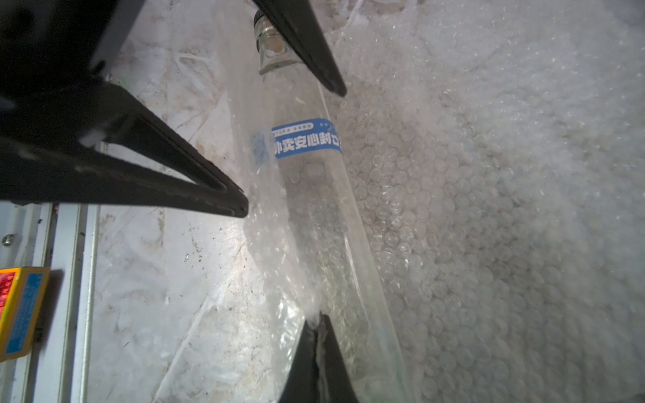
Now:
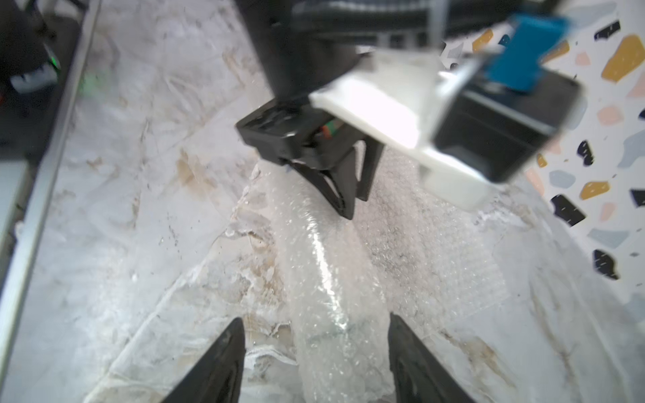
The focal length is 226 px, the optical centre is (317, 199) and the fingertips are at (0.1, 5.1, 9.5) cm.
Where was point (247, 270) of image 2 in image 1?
[276, 287]
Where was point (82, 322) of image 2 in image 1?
[131, 348]
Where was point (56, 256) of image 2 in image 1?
[107, 281]
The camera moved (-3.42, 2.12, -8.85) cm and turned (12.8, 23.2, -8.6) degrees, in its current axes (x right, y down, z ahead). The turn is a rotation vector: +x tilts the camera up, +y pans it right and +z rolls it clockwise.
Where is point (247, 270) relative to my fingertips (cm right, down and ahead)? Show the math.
In image 1: (276, 287)
Lens distortion: small
Corrected for the turn = (276, 287) rotated by (-12.8, -23.2, 8.6) degrees = (129, 361)
Parallax in x = 129 - 247 = -118 px
Pixels from centre = 129 - 317 = -188 px
Depth = (focal length * move right - pixels from centre * move ahead) / parallax = (226 * (-3.42) - (-188) * (-8.85)) / (-118) = (-772.92 - 1663.8) / (-118) = -2436.72 / (-118) = 20.7 cm
Right of the camera ~ -6.4 cm
Down from the camera ~ 6.0 cm
Offset = (right, down, depth) - fingertips = (-6.4, 6.0, 20.7) - (0.1, 5.1, 9.5) = (-6.5, 0.9, 11.2) cm
Between the fingers? no
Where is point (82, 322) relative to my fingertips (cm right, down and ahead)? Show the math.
In image 1: (131, 348)
Lens distortion: small
Corrected for the turn = (131, 348) rotated by (-12.8, -23.2, 8.6) degrees = (-328, 551)
Parallax in x = -328 - 82 = -410 px
Pixels from centre = -328 - 317 = -645 px
Depth = (focal length * move right - pixels from centre * move ahead) / parallax = (226 * (-3.42) - (-645) * (-8.85)) / (-410) = (-772.92 - 5708.25) / (-410) = -6481.17 / (-410) = 15.8 cm
Right of the camera ~ -16.5 cm
Down from the camera ~ 8.1 cm
Offset = (right, down, depth) - fingertips = (-16.5, 8.1, 15.8) - (0.1, 5.1, 9.5) = (-16.6, 3.0, 6.3) cm
Between the fingers? no
